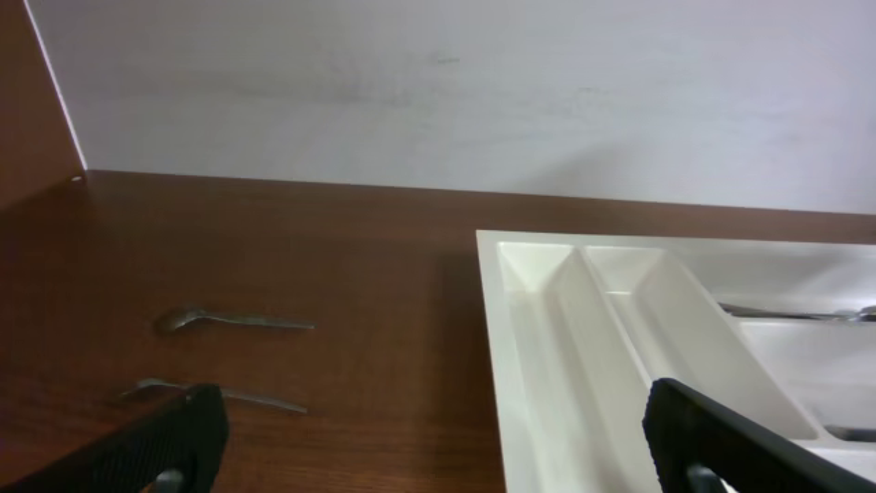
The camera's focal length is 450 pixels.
- To withdraw sideways from the thin metal utensil at x=151, y=382, should the gripper move to the left or to the right?
- right
- Left or right in the image: which way should the metal spoon at x=181, y=315 be moved to line up with the gripper?
- right
